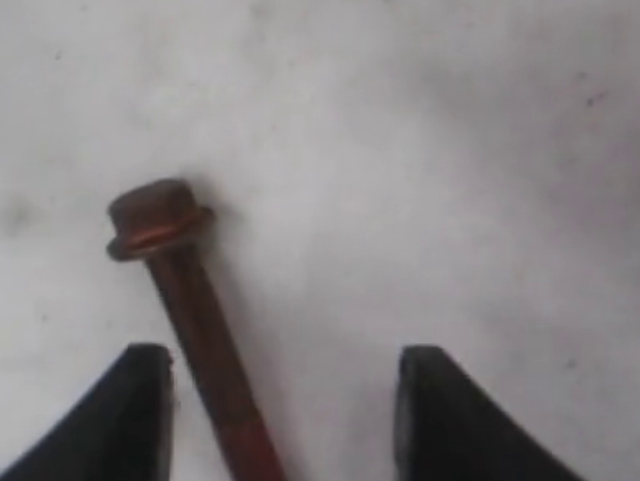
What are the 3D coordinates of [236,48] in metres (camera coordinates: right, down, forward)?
(-0.015, -0.035, 0.146)

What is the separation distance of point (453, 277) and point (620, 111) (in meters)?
0.042

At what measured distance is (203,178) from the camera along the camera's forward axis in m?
0.153

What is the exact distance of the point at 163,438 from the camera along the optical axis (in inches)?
4.41

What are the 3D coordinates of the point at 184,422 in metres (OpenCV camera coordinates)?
(-0.028, 0.037, 0.169)

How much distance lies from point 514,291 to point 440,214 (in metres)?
0.020

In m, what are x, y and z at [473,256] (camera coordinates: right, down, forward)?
(0.028, 0.003, 0.153)

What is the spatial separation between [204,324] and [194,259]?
0.47 inches

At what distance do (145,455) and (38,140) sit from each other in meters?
0.078

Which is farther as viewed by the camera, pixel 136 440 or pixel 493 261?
pixel 493 261

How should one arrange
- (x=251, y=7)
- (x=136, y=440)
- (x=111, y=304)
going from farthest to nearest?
(x=111, y=304), (x=251, y=7), (x=136, y=440)

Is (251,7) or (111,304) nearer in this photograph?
(251,7)

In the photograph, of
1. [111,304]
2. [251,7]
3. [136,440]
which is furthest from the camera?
[111,304]

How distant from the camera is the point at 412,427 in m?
0.109

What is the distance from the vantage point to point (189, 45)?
0.480ft

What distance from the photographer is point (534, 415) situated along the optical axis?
0.161 m

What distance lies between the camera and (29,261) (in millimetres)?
162

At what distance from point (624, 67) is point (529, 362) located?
5.7 cm

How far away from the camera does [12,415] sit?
17.3 centimetres

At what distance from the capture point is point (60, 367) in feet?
0.553

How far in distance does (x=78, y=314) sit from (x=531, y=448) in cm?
10.3

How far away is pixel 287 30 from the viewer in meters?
0.144

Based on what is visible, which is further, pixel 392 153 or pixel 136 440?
pixel 392 153
